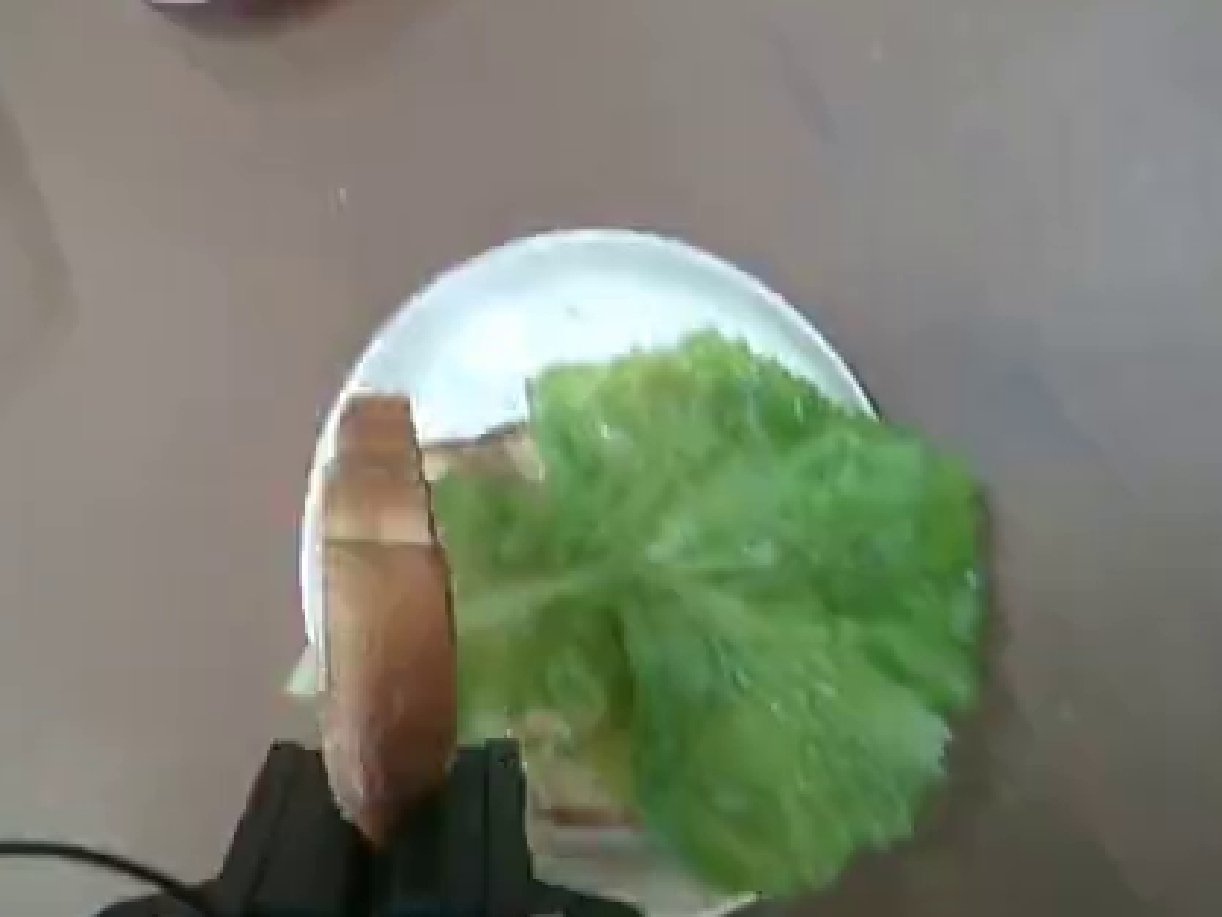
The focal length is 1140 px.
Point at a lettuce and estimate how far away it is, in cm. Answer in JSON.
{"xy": [728, 602], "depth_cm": 25.0}
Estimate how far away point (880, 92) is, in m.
0.282
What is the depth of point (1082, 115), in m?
0.256
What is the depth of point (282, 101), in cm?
39.8
